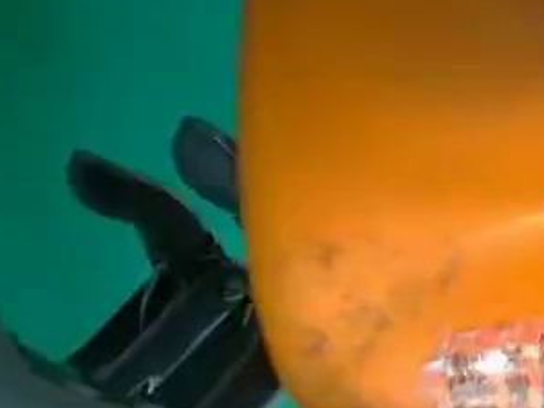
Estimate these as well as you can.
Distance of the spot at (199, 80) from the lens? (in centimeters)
roughly 38.0 cm

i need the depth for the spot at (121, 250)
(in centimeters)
roughly 40.0 cm

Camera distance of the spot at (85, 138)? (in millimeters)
roughly 365 mm

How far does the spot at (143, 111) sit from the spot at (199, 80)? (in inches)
roughly 1.1 in

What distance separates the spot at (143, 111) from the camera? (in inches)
roughly 14.7 in

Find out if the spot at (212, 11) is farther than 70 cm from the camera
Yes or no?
no

